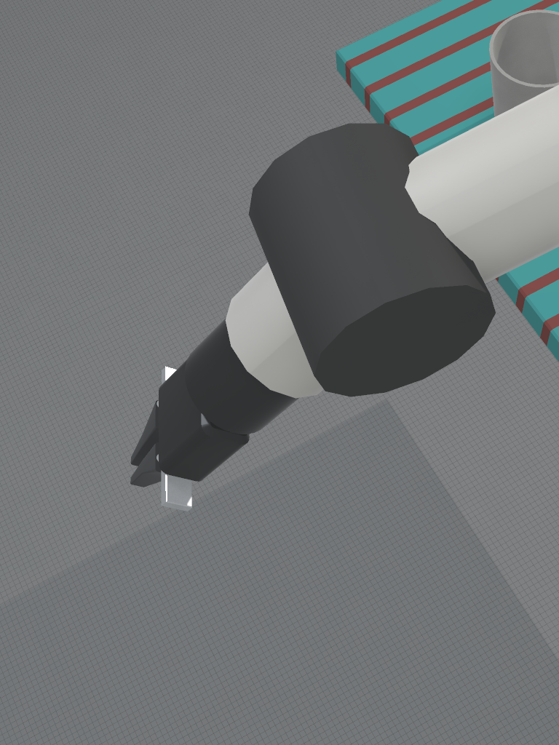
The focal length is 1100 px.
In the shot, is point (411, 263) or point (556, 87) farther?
point (556, 87)

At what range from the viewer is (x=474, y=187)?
45.3 cm

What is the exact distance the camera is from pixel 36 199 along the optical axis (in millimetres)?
2073

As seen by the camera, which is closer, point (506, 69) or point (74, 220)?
point (506, 69)

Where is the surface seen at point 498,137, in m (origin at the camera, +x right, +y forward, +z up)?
(0.092, 0.459, 0.098)

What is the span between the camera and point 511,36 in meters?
0.946

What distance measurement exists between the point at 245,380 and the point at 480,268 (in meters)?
0.125

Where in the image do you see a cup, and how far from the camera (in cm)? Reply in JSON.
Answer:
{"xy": [524, 58], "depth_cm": 97.2}

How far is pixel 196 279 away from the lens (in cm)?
195.9

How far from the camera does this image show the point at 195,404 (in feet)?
1.800

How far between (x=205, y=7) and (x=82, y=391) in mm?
885

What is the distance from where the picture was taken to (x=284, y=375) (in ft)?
1.656

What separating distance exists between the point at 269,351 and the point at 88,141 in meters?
1.722

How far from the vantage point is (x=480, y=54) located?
1047 mm

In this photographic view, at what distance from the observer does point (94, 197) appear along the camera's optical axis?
2.062 m

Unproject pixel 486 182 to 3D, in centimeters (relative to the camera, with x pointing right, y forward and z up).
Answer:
(8.5, 45.3, 7.8)

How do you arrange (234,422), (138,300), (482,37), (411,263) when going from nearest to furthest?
(411,263) < (234,422) < (482,37) < (138,300)

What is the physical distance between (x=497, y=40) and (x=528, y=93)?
6.1 cm
